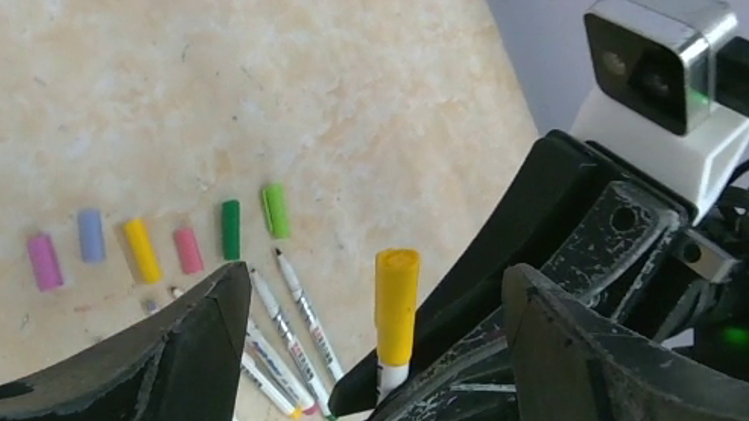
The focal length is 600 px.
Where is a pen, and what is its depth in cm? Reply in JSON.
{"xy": [318, 335], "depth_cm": 45.0}
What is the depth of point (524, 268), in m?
0.138
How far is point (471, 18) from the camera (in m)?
0.688
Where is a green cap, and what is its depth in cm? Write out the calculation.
Location: (274, 205)
Edges: (270, 184), (280, 237)
Apparent span = √((280 − 270)² + (237 − 184)²) = 54 px
Actual span ≈ 4.1 cm
Depth = focal length × actual span / apparent span = 600 × 4.1 / 54 = 45.6 cm
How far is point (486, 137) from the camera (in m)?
0.659
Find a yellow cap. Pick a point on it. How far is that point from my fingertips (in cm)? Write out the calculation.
Where the fingertips would meet: at (379, 279), depth ≈ 14.9 cm
Yellow cap: at (395, 266), depth ≈ 16.2 cm
Forward = object depth − fingertip depth = 16.2 − 14.9 = 1.3 cm
Right of the fingertips ≈ 0.5 cm
Down from the fingertips ≈ -0.2 cm
Total distance = √(forward² + right² + down²) = √(1.3² + 0.5² + (-0.2)²) = 1.4 cm
